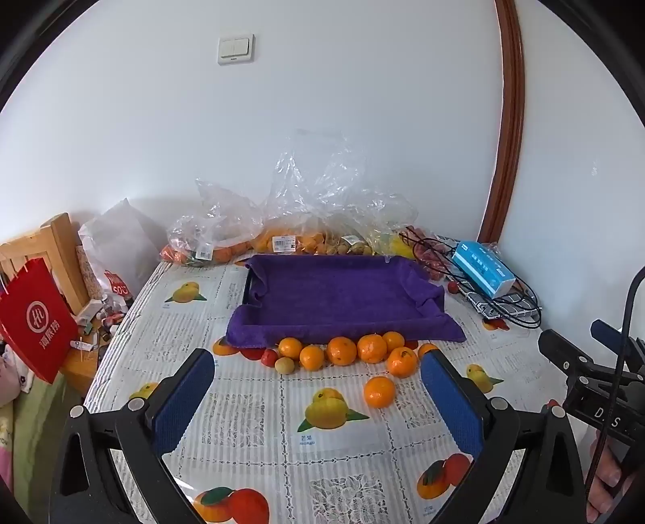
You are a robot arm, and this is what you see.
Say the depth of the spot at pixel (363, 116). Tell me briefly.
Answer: Around 51.1cm.
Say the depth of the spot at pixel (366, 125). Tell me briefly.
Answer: Around 52.6cm.
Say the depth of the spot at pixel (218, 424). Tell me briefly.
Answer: Around 24.2cm.
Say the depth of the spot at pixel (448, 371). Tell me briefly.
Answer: Around 8.2cm.
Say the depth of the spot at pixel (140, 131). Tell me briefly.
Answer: Around 44.9cm.
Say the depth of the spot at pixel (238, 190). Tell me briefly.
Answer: Around 59.0cm.
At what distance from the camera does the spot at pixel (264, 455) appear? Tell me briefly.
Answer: About 21.9cm from the camera.
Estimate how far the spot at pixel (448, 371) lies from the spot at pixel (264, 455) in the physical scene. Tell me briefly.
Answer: Just about 23.6cm.
